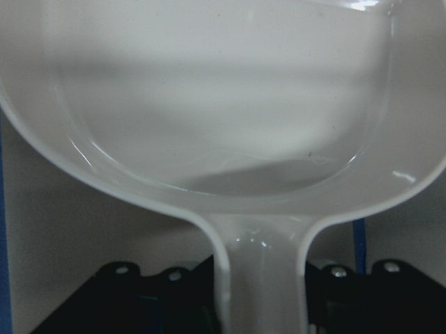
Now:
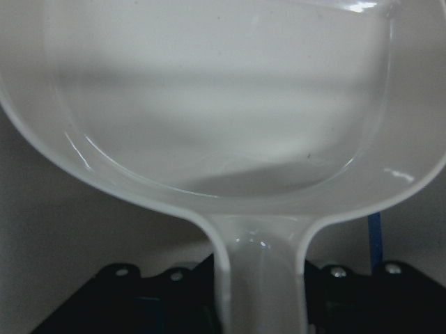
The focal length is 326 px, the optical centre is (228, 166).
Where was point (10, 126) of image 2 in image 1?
[24, 141]
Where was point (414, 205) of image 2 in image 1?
[398, 208]
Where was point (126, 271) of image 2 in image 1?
on the gripper
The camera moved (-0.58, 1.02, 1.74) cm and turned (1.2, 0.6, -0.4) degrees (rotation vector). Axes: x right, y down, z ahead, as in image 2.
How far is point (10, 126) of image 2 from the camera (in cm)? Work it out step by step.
Match in image 1: (24, 141)
Lens distortion: small
Without the rotation = (24, 141) rotated by (-1.2, -0.6, 0.4) degrees = (20, 146)
Shift in y = 146 - 126 = 20 px
Pixels from centre = 146 - 166 = -20 px
Depth = (focal length * move down - pixels from centre * move ahead) / shift = (326 * 1.02 - (-20) * 1.74) / 20 = (332.52 - (-34.8)) / 20 = 367.32 / 20 = 18.4 cm
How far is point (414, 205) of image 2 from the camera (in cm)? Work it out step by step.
Match in image 1: (398, 208)
Lens distortion: small
Without the rotation = (398, 208) rotated by (-1.2, -0.6, 0.4) degrees = (394, 216)
Shift in x = 394 - 414 = -20 px
Pixels from centre = 394 - 228 = 166 px
Depth = (focal length * move right - pixels from centre * move ahead) / shift = (326 * (-0.58) - 166 * 1.74) / (-20) = (-189.08 - 288.84) / (-20) = -477.92 / (-20) = 23.9 cm
